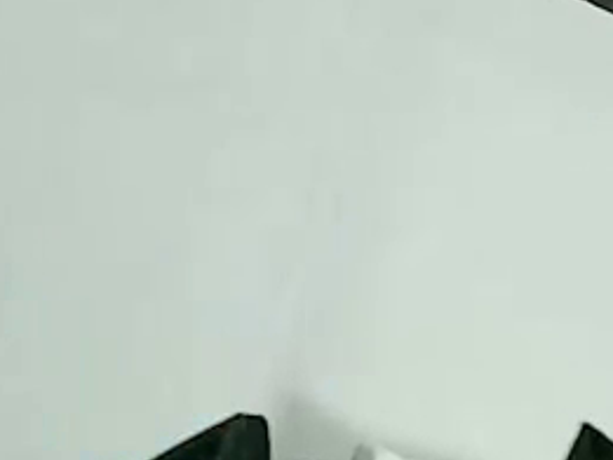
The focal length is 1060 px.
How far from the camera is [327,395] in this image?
35.3 centimetres

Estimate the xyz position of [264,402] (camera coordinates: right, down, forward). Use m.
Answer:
(-0.014, 0.057, 0.345)

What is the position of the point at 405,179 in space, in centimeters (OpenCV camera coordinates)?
(3.6, -1.8, 38.8)

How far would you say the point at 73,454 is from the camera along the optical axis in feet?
1.054

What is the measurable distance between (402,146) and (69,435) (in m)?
0.159

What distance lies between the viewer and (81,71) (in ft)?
1.182

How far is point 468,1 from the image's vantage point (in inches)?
16.62

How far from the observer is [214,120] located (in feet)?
1.216

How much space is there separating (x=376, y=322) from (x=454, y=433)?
0.154ft

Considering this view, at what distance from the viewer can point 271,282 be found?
0.359 m

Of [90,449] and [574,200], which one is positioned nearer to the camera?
[90,449]

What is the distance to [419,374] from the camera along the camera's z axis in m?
0.366

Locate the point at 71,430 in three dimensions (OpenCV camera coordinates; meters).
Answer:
(-0.072, 0.062, 0.323)

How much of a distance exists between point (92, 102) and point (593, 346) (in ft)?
0.659

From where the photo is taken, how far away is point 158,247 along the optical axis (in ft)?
1.149

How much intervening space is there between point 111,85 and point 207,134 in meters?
0.036

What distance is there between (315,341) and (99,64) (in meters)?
0.119

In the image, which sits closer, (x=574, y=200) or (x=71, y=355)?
(x=71, y=355)

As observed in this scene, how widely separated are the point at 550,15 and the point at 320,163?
0.412ft

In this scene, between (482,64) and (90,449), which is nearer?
(90,449)

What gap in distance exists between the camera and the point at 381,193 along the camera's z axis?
38.3 cm
